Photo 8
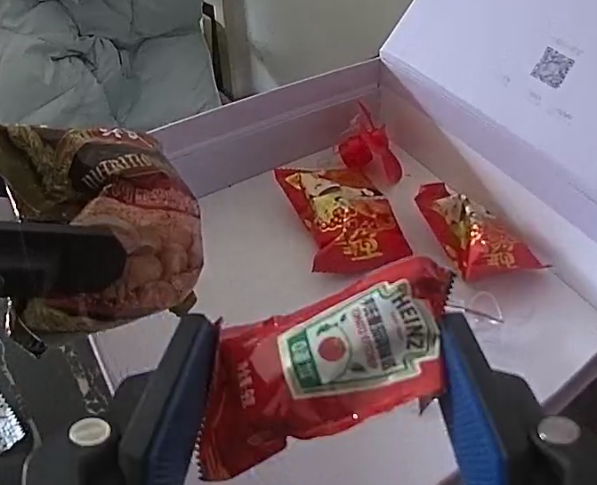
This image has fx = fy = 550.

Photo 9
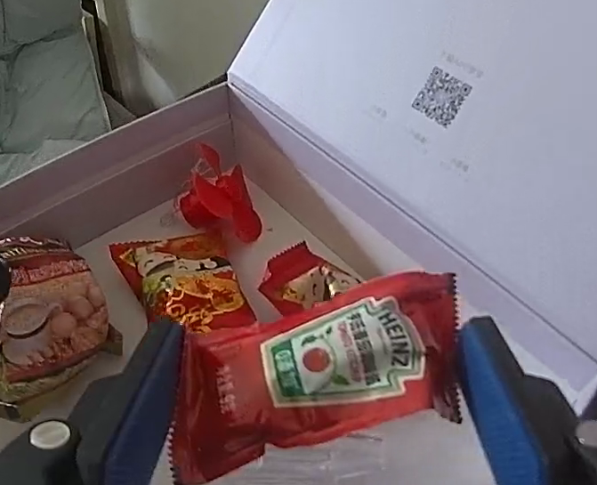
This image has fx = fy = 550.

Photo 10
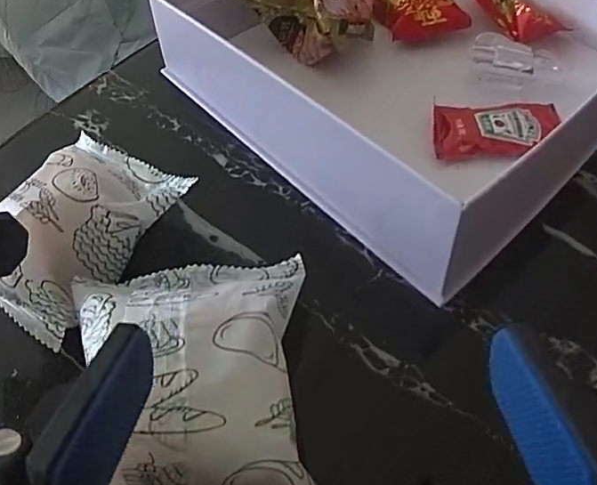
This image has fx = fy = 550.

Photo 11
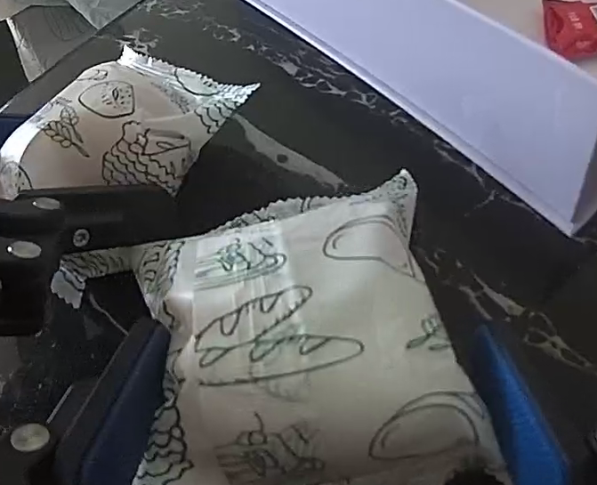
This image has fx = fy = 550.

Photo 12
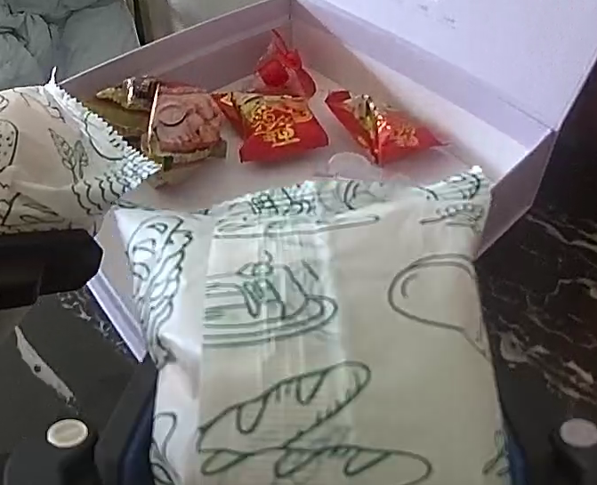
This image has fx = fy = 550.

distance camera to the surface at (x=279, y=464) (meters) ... 0.077
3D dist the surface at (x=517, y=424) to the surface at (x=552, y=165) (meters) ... 0.290
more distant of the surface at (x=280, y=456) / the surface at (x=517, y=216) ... surface at (x=517, y=216)
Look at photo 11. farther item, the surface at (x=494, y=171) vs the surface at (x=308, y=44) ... surface at (x=308, y=44)
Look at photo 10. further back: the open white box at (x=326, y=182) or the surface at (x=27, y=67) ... surface at (x=27, y=67)
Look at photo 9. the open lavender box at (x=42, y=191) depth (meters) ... 0.235
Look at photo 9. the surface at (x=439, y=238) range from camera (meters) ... 0.203
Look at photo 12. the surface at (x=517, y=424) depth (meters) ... 0.084
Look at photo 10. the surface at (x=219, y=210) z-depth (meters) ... 0.257
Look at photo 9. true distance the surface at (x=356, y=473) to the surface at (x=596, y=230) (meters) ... 0.125
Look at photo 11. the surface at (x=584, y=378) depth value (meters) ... 0.133
